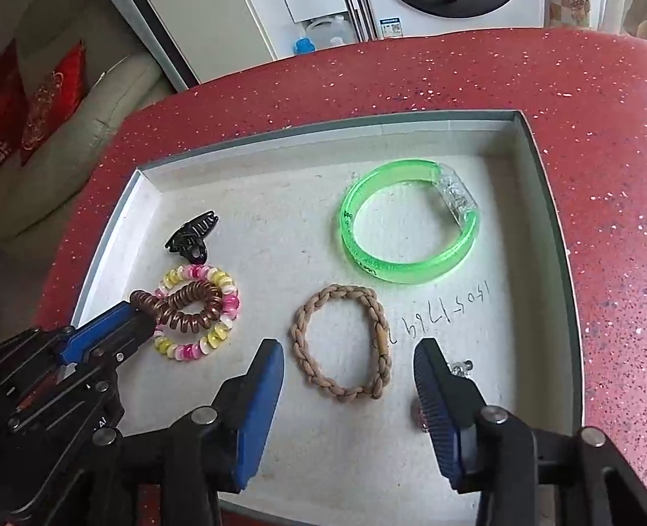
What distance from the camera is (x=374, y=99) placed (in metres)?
0.259

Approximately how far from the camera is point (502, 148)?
18.5 cm

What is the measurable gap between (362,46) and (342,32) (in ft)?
2.961

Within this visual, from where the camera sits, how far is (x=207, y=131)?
12.41 inches

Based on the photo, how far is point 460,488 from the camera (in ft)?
0.208

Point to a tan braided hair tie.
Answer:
[300,345]

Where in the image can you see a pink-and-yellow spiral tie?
(220,334)

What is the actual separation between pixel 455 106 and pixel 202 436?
0.256 metres

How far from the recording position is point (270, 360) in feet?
0.361

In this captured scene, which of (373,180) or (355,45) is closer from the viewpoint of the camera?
(373,180)

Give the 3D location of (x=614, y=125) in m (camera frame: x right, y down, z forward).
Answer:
(0.215, -0.104, 0.178)

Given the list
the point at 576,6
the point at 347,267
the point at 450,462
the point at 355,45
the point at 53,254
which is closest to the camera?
the point at 450,462

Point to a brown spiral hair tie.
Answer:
(192, 311)

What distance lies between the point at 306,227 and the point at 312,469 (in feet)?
0.447

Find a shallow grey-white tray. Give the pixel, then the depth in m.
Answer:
(527, 214), 0.163 m

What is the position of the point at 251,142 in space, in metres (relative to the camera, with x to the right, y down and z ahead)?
(-0.050, -0.082, 0.226)

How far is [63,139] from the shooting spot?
2.413 ft

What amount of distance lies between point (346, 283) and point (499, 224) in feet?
0.294

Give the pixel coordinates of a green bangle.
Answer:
[396,271]

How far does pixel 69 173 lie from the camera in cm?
75.3

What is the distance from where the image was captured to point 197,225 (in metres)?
0.225

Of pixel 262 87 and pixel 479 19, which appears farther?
pixel 479 19
